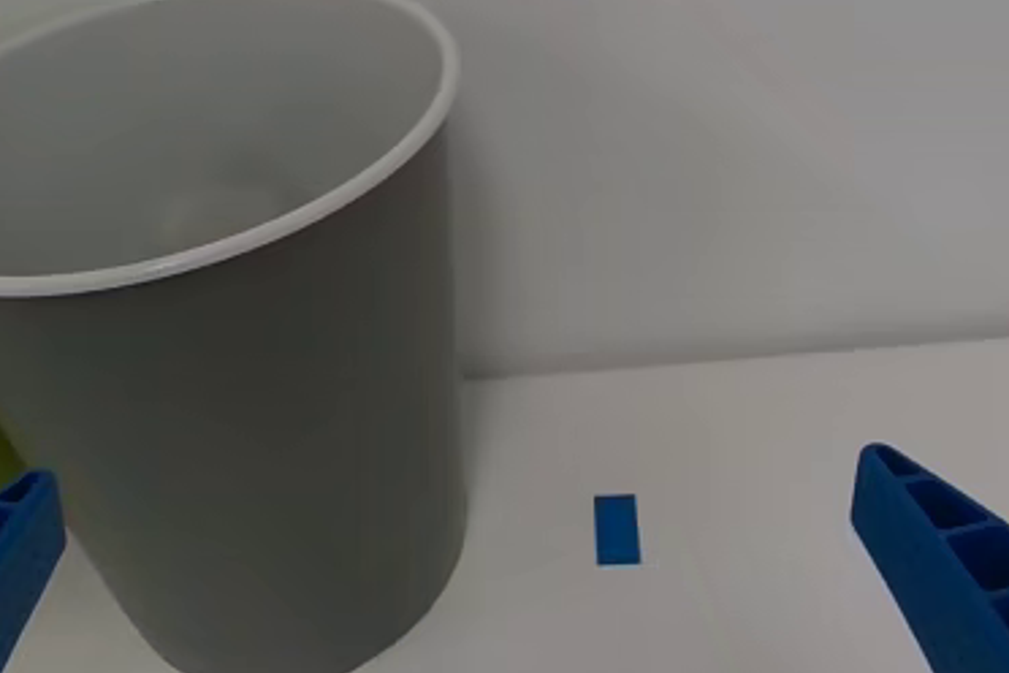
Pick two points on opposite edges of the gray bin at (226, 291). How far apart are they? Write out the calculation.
True size ~ 26.5 cm
Edge pixels: (148, 0), (157, 646)
Size in pixels = sqrt((157 - 148)**2 + (646 - 0)**2) = 646 px
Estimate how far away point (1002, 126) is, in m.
0.478
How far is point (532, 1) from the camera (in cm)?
45.2
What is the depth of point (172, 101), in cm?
45.6
